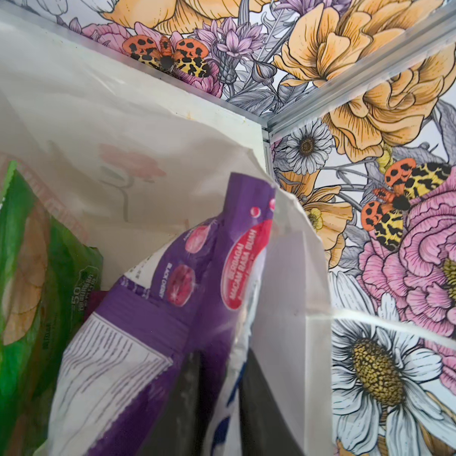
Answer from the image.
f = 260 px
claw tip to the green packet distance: 11.5 centimeters
